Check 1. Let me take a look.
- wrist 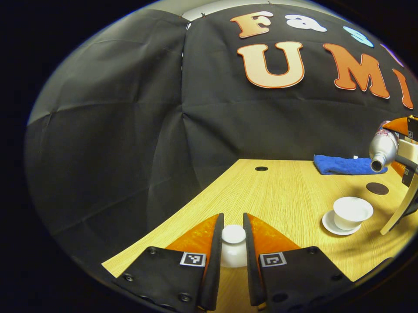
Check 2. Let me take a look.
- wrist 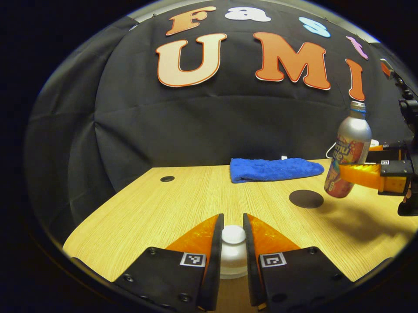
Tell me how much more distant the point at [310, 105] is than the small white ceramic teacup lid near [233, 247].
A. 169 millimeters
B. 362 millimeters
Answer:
B.
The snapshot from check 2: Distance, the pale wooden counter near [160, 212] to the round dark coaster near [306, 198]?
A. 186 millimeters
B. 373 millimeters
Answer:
B.
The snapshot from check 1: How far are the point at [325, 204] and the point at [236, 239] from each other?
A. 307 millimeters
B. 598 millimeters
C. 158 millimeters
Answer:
A.
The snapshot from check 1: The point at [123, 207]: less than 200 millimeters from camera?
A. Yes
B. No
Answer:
B.
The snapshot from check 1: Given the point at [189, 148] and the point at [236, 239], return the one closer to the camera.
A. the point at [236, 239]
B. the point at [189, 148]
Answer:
A.
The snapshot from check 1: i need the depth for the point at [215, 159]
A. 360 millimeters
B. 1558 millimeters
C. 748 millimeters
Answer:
C.
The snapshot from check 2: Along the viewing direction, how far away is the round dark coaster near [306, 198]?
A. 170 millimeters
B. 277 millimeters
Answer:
B.
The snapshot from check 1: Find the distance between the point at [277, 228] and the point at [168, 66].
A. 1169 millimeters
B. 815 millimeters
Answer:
B.
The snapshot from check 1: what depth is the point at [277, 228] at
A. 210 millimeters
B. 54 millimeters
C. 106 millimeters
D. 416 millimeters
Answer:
A.
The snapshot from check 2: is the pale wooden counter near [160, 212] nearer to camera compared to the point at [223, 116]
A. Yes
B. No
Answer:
A.
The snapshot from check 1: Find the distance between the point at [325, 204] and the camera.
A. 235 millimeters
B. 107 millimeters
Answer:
A.
